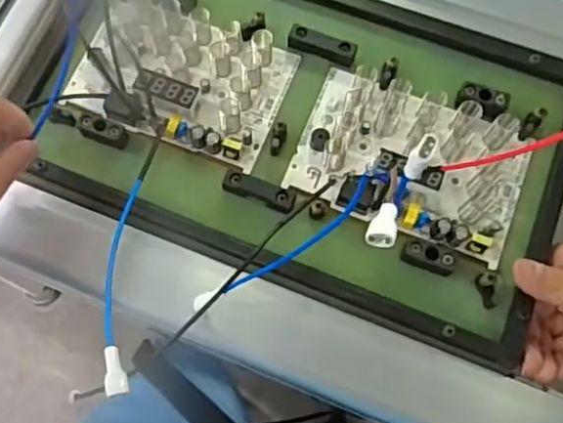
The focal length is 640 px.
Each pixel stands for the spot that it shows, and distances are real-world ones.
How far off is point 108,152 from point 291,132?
0.117 metres

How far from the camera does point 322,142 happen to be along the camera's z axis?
1.333 feet

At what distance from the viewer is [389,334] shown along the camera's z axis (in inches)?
14.29

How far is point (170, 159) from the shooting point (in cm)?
40.1

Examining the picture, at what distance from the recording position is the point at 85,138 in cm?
40.0

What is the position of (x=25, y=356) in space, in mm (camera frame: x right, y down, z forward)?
(-451, 256, 1108)

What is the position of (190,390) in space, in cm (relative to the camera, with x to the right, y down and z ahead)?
(-7.8, 15.2, 54.2)

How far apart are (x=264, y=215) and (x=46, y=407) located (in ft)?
2.865

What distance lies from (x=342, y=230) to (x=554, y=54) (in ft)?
0.621

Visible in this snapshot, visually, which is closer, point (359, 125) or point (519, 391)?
point (519, 391)

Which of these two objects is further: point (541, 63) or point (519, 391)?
point (541, 63)

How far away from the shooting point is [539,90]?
41.4cm

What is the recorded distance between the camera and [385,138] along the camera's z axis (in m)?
0.409

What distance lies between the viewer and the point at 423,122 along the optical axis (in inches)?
15.93

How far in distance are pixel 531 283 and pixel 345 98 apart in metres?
0.156

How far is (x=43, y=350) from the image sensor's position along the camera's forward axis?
1.112 m

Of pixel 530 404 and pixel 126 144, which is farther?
pixel 126 144

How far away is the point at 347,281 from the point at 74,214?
0.171 meters

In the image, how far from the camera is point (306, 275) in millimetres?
370

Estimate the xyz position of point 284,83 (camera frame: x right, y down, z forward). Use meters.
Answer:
(0.002, -0.085, 0.422)
